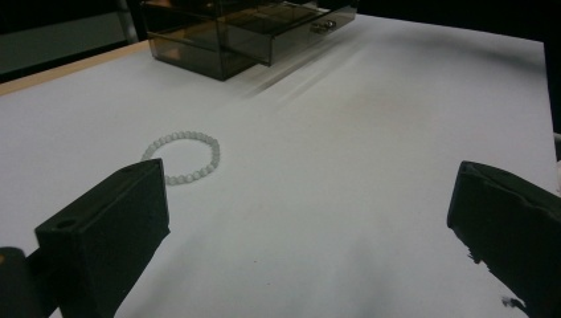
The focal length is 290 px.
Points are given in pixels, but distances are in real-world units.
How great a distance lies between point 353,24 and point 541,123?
1.180 ft

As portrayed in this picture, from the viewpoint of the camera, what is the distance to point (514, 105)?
0.994 ft

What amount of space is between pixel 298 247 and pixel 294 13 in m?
0.360

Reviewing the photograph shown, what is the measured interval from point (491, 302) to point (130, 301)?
182 mm

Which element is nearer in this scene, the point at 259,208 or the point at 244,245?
the point at 244,245

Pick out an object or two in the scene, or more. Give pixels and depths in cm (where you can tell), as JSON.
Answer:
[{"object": "bracelet", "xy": [185, 155]}, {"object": "small metal knob", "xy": [322, 25], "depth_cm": 35.2}]

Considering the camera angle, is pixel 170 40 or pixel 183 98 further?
pixel 170 40

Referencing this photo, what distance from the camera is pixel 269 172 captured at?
0.713 ft

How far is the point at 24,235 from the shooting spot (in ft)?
0.571

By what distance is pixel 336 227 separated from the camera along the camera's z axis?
0.179m

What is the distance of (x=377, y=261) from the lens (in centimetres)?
16.1

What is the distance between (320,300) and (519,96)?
0.335m

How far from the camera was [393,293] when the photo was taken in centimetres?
14.7

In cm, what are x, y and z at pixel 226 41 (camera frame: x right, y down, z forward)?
(-5.9, -13.2, 32.2)

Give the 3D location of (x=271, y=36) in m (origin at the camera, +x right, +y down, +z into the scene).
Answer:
(-0.007, -0.118, 0.278)

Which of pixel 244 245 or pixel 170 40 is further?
pixel 170 40

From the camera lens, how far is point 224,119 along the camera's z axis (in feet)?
0.907

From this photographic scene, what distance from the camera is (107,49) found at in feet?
4.994
